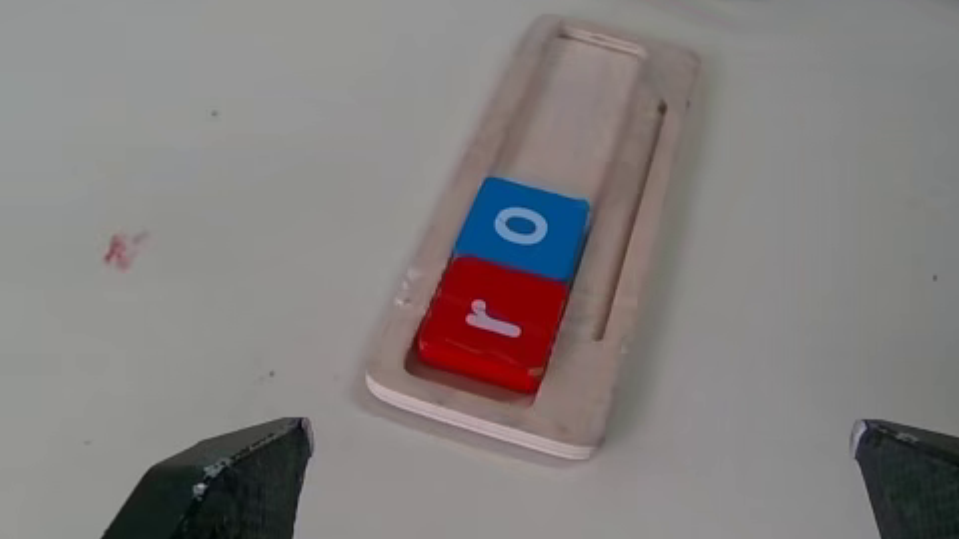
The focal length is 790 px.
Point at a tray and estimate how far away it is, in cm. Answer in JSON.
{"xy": [640, 128], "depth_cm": 24.4}
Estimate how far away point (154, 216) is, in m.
0.203
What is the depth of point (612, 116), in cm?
24.6
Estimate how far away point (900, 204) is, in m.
0.247
